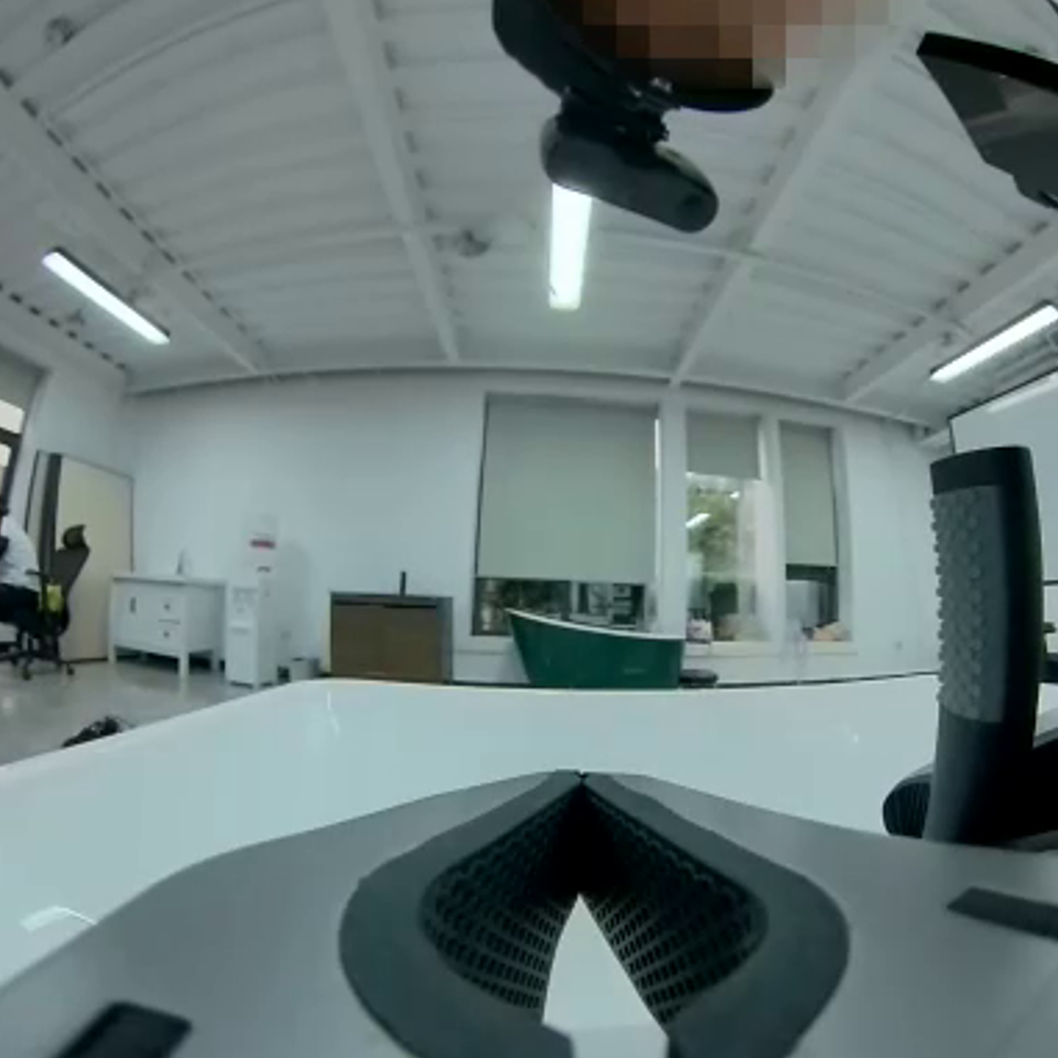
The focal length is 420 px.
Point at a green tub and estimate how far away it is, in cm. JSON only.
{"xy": [615, 659], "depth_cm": 262.9}
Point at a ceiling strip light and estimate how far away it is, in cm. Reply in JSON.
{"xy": [573, 240], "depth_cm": 180.8}
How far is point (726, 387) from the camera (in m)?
3.615
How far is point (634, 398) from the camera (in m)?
3.543
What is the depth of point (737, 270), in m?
2.120
